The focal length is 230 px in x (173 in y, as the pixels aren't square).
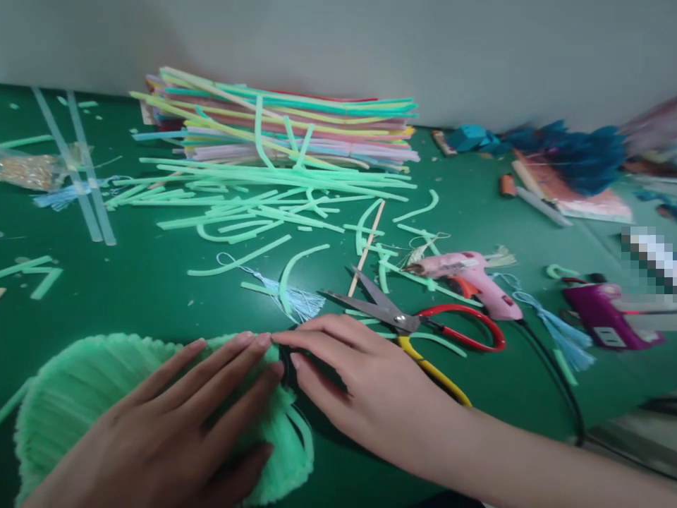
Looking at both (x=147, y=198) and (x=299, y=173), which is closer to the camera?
(x=147, y=198)

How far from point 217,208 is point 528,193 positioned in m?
0.54

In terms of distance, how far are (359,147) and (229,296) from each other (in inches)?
11.72

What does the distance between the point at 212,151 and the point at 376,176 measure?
0.22 metres

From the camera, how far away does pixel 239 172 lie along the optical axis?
9.42 inches

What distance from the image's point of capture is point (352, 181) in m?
0.32

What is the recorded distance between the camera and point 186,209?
0.21 meters

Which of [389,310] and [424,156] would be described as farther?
[424,156]

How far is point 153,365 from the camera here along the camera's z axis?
0.14m

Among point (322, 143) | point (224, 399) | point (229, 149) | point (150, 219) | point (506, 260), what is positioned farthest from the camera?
point (506, 260)

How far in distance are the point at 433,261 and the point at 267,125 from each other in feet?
0.93

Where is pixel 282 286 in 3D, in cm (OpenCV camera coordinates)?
(-5.5, 4.3, 21.3)

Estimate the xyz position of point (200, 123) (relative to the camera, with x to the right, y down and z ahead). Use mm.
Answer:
(-141, -178, 209)

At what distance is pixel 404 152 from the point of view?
344 millimetres

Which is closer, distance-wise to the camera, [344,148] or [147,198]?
[147,198]

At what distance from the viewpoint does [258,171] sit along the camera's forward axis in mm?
248

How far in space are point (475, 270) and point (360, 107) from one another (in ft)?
0.99

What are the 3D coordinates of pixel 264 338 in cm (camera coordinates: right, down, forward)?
(-6.3, 9.6, 18.3)

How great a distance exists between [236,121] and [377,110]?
18.1cm

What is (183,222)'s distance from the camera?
0.664 feet

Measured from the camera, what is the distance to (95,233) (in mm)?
163

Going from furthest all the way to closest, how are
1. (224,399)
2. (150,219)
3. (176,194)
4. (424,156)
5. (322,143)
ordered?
(424,156)
(322,143)
(176,194)
(150,219)
(224,399)

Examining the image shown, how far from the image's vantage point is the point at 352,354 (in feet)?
0.47
